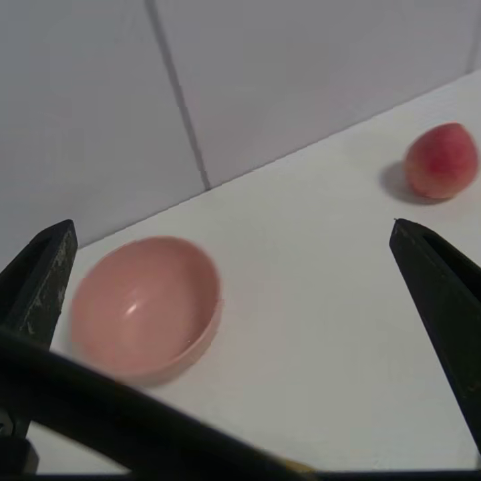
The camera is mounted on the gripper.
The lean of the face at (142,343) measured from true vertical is 86 deg.
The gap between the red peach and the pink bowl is 23.3 cm.
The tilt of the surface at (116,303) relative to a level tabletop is 56 deg.
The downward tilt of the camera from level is 49 deg.
